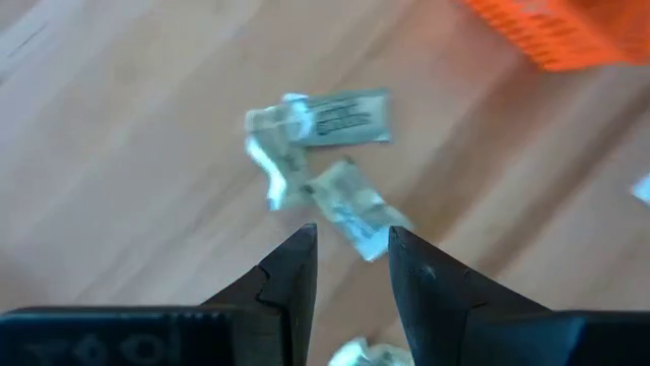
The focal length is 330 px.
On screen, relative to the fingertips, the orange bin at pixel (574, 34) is higher.
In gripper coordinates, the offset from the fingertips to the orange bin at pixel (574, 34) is 11.2 cm right, 7.1 cm up and 8.1 cm forward.
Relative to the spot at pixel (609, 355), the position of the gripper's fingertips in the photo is higher.
